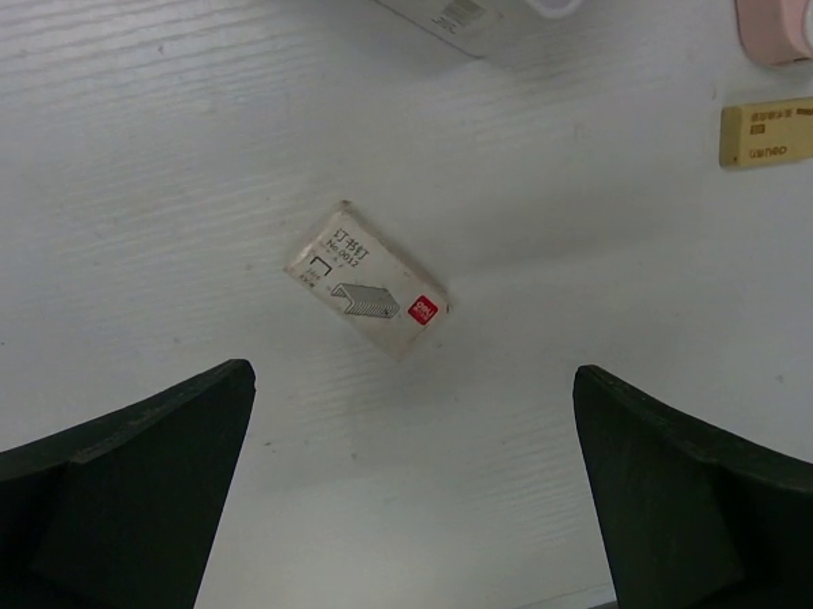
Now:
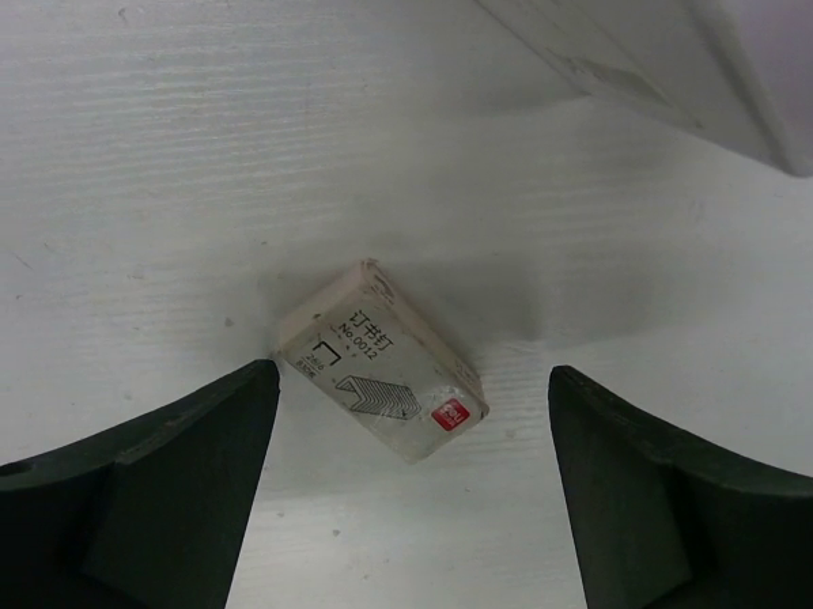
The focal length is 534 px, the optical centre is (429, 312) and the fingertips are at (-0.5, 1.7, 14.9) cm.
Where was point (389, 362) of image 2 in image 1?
[368, 269]
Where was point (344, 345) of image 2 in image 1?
[332, 258]
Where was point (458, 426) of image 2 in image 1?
[431, 320]
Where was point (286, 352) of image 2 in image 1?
[290, 269]
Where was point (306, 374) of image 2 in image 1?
[307, 286]
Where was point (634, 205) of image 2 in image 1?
[532, 137]
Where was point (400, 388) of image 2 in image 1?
[380, 290]
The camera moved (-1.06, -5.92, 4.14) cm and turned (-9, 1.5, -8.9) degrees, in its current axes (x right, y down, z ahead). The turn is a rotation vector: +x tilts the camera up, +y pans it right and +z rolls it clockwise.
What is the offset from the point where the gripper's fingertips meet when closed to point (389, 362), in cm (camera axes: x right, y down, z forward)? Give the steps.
Same point in image 1: (368, 269)
Lens distortion: small
Corrected for the turn = (368, 269) rotated by (9, -1.5, 8.9) degrees = (366, 172)
Shift in y = 172 - 362 = -190 px
Pixels from centre = 172 - 312 = -140 px
Depth = (focal length * move down - pixels from centre * move ahead) / shift = (534 * (-5.92) - (-140) * 4.14) / (-190) = (-3161.28 - (-579.6)) / (-190) = -2581.68 / (-190) = 13.6 cm
Right of the camera = (x - centre x) * depth / focal length = (389 - 429) * 13.6 / 534 = -1.0 cm
Down from the camera = (y - centre y) * depth / focal length = (362 - 312) * 13.6 / 534 = 1.3 cm
From the fingertips = (right, down, depth) - fingertips = (-1.0, 1.3, 13.6) - (-0.5, 1.7, 14.9) = (-0.5, -0.4, -1.3) cm
Between the fingers? maybe
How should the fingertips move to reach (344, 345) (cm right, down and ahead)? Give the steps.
Same point in image 1: (332, 258)
Lens distortion: small
Corrected for the turn = (332, 258) rotated by (9, -1.5, 8.9) degrees = (331, 155)
Shift in y = 155 - 345 = -190 px
Pixels from centre = 155 - 312 = -157 px
Depth = (focal length * move down - pixels from centre * move ahead) / shift = (534 * (-5.92) - (-157) * 4.14) / (-190) = (-3161.28 - (-649.98)) / (-190) = -2511.3 / (-190) = 13.2 cm
Right of the camera = (x - centre x) * depth / focal length = (344 - 429) * 13.2 / 534 = -2.1 cm
Down from the camera = (y - centre y) * depth / focal length = (345 - 312) * 13.2 / 534 = 0.8 cm
From the fingertips = (right, down, depth) - fingertips = (-2.1, 0.8, 13.2) - (-0.5, 1.7, 14.9) = (-1.6, -0.9, -1.7) cm
Between the fingers? no
